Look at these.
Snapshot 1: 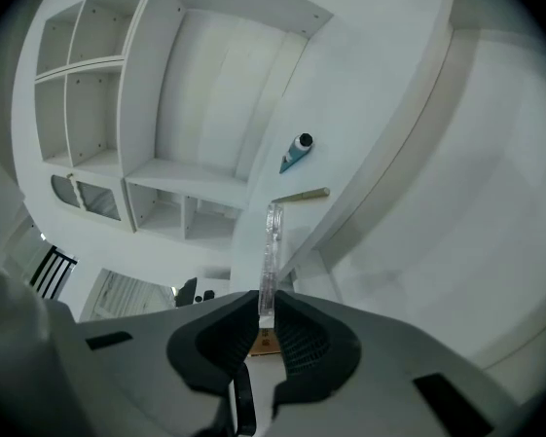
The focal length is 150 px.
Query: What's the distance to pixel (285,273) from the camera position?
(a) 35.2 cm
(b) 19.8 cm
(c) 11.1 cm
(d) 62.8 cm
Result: (b) 19.8 cm
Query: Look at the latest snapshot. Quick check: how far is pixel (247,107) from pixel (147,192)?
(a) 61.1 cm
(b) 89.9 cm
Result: (a) 61.1 cm
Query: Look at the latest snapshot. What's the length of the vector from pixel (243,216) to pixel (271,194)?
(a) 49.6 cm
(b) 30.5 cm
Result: (b) 30.5 cm
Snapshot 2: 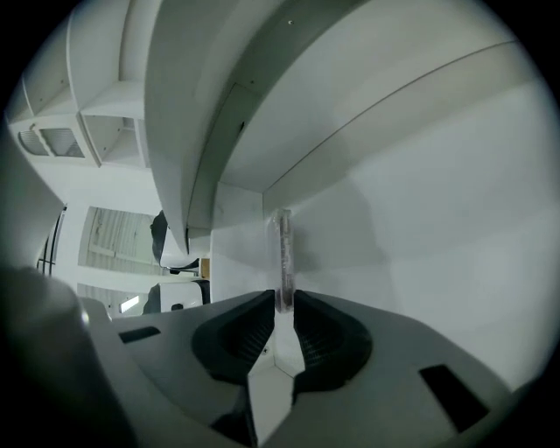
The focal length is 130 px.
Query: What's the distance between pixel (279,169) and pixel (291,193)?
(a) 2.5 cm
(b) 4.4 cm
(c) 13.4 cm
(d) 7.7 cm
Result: (b) 4.4 cm
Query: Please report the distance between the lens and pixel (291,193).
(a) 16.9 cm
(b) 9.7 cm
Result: (a) 16.9 cm
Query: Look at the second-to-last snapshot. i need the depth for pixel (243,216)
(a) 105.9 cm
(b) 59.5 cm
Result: (b) 59.5 cm
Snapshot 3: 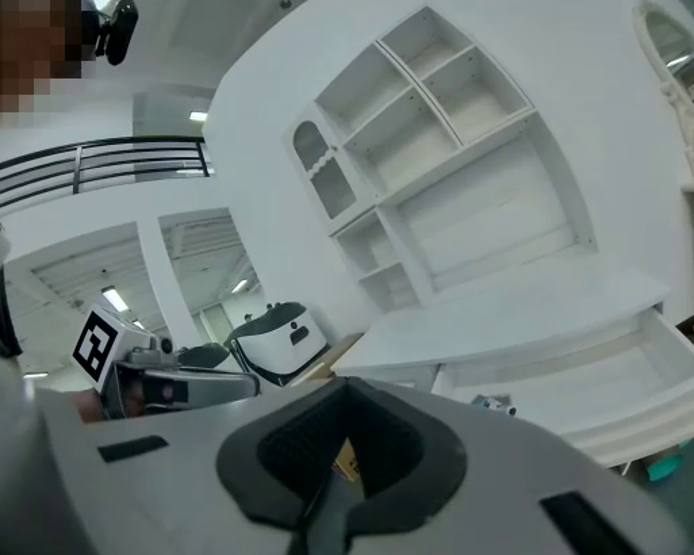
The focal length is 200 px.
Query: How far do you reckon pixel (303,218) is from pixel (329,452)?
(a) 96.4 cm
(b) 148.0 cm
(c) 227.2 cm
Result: (b) 148.0 cm
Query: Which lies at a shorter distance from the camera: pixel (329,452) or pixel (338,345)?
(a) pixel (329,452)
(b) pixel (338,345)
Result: (a) pixel (329,452)
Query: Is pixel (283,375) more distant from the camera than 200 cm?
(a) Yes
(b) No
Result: (b) No
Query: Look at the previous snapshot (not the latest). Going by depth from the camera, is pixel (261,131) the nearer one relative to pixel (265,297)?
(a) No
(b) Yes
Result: (a) No
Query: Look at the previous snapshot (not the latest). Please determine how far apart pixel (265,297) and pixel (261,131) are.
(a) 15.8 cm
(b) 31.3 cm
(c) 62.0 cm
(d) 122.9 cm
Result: (a) 15.8 cm
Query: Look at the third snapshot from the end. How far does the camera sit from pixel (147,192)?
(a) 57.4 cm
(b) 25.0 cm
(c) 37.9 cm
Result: (a) 57.4 cm
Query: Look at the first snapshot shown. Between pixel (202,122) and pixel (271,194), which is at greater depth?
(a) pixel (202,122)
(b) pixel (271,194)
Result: (a) pixel (202,122)
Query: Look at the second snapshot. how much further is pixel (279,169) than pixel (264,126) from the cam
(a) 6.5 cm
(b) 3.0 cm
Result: (a) 6.5 cm
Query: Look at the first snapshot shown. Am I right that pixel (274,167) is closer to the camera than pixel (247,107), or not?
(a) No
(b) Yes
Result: (b) Yes
